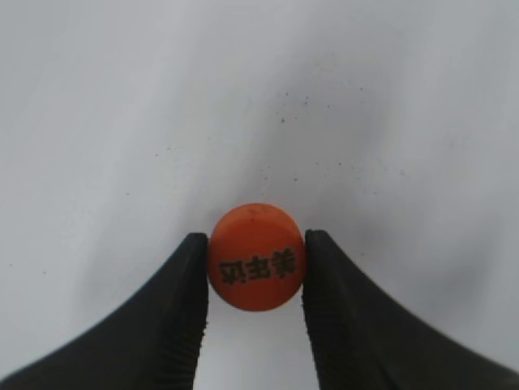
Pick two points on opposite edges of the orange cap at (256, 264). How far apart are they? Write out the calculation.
Physical span ≈ 3.0 cm
Edge pixels: (256, 203), (256, 311)
Span in the image = 311 − 203 = 108 px
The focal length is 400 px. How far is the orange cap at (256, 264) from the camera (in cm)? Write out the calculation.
Depth = focal length × physical span ÷ span in the image = 400 × 3.0 ÷ 108 = 11.1 cm
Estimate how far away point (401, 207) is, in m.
0.14
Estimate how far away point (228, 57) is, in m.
0.14
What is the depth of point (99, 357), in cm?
6.3
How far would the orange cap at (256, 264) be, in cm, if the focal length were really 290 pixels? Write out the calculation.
Depth = focal length × physical span ÷ span in the image = 290 × 3.0 ÷ 108 = 8.1 cm
